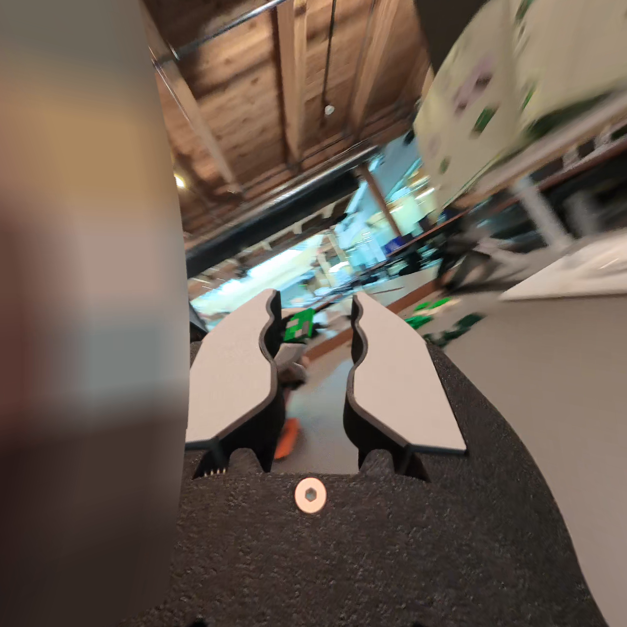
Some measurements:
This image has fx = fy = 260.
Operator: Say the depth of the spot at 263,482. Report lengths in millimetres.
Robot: 51 mm
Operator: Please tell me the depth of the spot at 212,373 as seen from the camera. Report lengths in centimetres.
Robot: 8.0 cm
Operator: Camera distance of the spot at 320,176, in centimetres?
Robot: 489.5 cm
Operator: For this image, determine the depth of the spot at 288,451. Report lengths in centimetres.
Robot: 30.1 cm
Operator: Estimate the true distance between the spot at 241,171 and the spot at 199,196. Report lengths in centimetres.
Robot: 86.7 cm
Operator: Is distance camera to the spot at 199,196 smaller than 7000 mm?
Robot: yes
